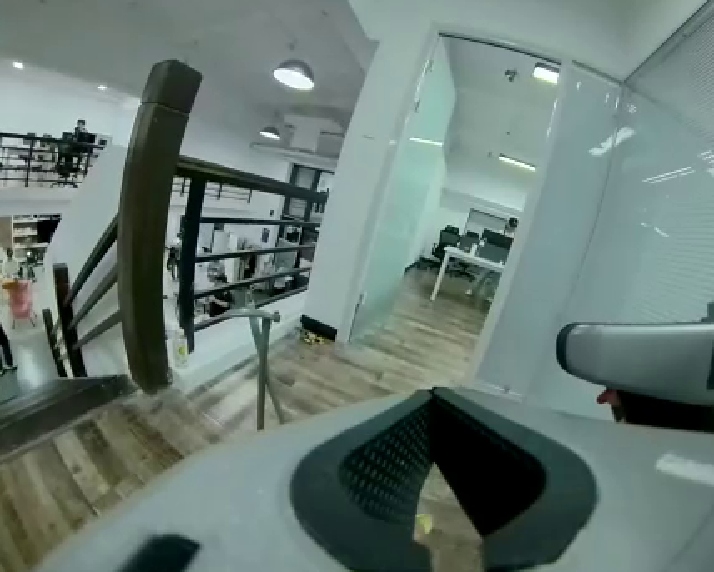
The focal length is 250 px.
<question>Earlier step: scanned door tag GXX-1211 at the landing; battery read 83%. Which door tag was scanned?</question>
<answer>The door tag scanned was GXX-1211.</answer>
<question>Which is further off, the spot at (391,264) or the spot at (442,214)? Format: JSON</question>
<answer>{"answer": "spot at (442,214)"}</answer>
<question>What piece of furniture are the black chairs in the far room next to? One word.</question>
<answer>Desk</answer>
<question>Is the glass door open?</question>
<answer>Yes, the glass door is standing open.</answer>
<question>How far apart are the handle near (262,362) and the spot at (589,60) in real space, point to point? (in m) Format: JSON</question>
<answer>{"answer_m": 2.32}</answer>
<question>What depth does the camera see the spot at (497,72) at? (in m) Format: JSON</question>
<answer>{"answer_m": 2.32}</answer>
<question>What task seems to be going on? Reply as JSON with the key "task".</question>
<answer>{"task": "moving through an upper-floor office area near a doorway, with nothing held in the gripper"}</answer>
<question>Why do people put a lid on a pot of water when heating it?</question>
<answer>A lid traps heat and steam, so the water boils sooner.</answer>
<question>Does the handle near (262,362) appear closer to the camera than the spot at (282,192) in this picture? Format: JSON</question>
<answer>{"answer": true}</answer>
